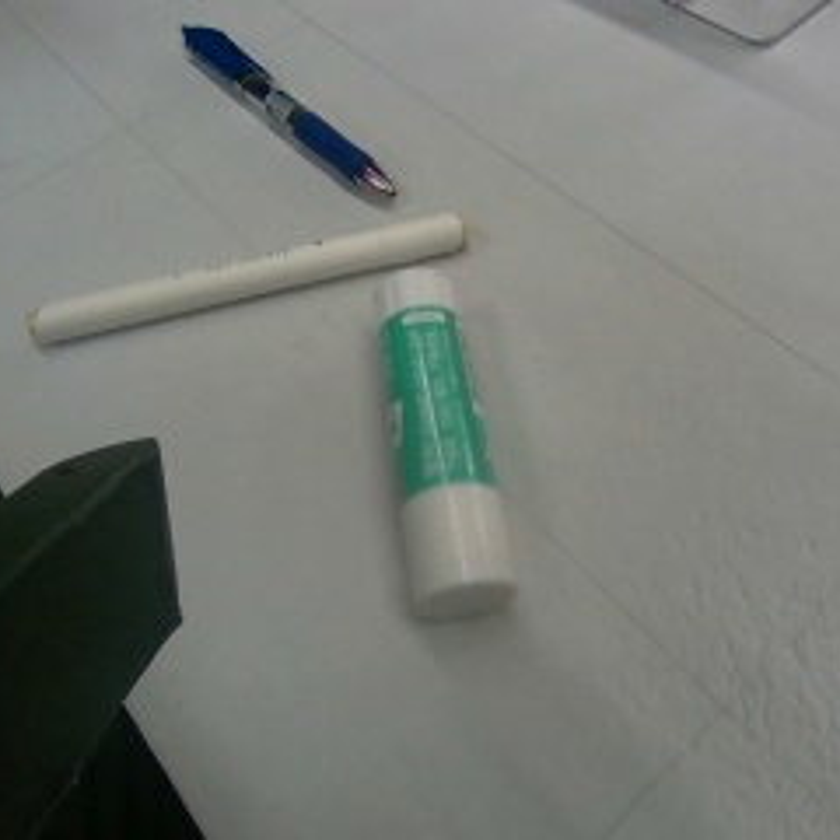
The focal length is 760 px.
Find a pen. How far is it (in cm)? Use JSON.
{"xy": [215, 50], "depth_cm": 31.4}
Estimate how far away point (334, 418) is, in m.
0.229
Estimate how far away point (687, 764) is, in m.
0.173
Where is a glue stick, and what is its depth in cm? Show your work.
Pixel: (456, 551)
Opposite edges: (397, 450), (483, 435)
Apparent size = √((483 - 397)² + (450 - 435)²) = 87 px
Real size ≈ 2.2 cm
Distance from the camera = focal length · real size / apparent size = 760 · 2.2 / 87 = 19.2 cm
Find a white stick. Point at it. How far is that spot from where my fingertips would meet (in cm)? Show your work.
Where the fingertips would meet: at (534, 463), depth ≈ 11.2 cm
White stick: at (134, 306), depth ≈ 24.7 cm
Ahead = object depth - fingertip depth = 24.7 - 11.2 = 13.5 cm
Right of the fingertips ≈ -11.9 cm
Down from the fingertips ≈ -4.3 cm
Total distance = √(ahead² + right² + down²) = √(13.5² + (-11.9)² + (-4.3)²) = 18.5 cm
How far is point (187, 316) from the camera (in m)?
0.254
